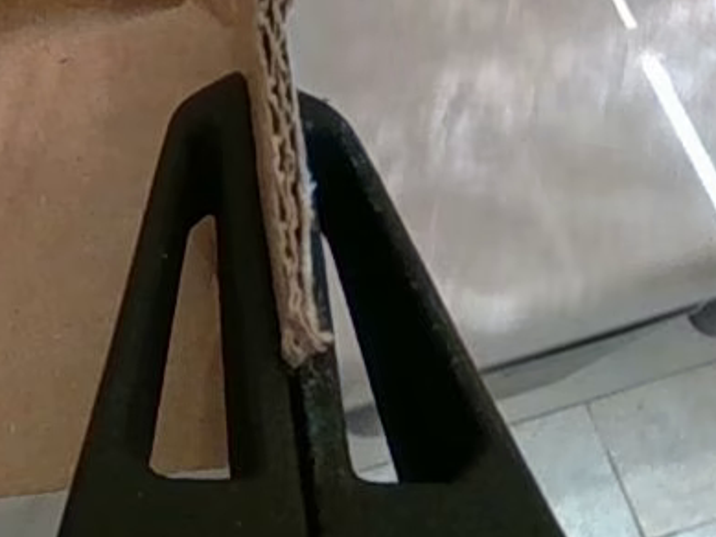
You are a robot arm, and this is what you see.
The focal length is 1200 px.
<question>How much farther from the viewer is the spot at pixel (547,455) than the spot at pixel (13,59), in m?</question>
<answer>approx. 1.116 metres</answer>
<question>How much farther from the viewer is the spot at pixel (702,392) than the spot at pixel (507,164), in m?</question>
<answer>approx. 0.937 metres</answer>
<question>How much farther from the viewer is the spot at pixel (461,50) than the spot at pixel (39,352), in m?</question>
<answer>approx. 0.250 metres</answer>
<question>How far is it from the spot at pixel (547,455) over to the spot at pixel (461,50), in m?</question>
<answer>approx. 0.921 metres</answer>
